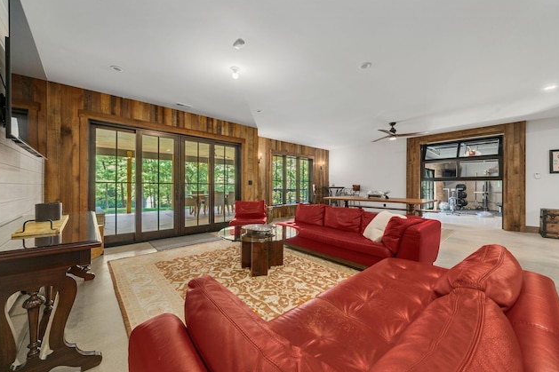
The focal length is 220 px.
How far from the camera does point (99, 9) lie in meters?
2.00

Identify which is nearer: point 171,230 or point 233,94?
point 233,94

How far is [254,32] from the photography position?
226cm

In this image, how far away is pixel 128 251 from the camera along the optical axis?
3.65 metres

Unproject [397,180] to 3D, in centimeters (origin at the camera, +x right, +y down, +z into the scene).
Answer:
(402, -19, 758)

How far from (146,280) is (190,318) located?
2.35 metres

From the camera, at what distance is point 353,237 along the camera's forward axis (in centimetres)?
309

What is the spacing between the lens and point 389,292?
4.85 ft

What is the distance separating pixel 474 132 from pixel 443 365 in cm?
758

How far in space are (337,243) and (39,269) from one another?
2.84 m

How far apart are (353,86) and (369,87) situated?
0.27m

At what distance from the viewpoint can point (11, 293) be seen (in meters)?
1.19

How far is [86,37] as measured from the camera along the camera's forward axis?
2366 millimetres

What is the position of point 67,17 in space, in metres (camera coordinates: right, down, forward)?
(-2.03, -1.62, 2.09)

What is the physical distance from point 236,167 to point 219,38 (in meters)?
3.54

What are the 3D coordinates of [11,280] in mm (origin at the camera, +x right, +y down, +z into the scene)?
(-1443, 512, 1183)

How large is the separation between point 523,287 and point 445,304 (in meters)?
0.56

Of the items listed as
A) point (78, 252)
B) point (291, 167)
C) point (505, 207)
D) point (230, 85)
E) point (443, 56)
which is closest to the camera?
point (78, 252)

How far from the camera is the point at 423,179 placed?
278 inches

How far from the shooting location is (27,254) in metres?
1.16

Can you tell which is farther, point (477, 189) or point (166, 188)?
point (477, 189)

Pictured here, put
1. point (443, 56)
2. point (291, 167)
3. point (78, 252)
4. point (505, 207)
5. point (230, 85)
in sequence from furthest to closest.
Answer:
point (291, 167) > point (505, 207) > point (230, 85) > point (443, 56) > point (78, 252)

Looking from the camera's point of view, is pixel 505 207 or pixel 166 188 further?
pixel 505 207
